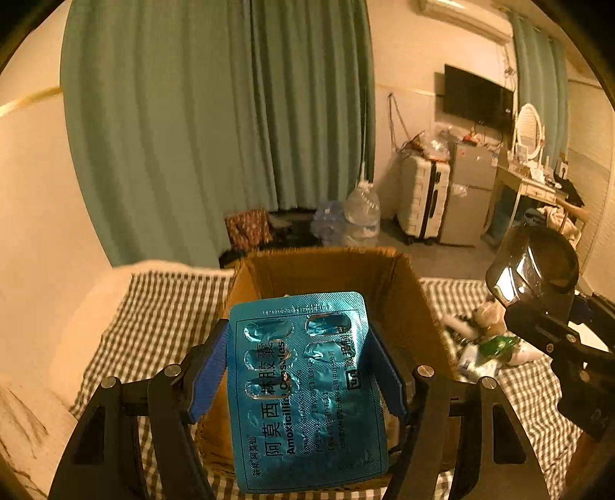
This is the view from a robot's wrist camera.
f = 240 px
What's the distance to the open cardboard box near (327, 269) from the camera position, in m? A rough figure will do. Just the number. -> 0.32
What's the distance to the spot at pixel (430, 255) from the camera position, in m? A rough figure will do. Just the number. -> 1.49
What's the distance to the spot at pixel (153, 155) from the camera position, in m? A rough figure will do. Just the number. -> 0.68
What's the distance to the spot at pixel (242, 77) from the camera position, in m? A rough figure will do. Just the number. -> 1.26
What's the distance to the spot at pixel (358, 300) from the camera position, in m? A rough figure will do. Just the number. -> 0.11
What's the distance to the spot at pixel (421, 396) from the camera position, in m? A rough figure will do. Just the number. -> 0.06
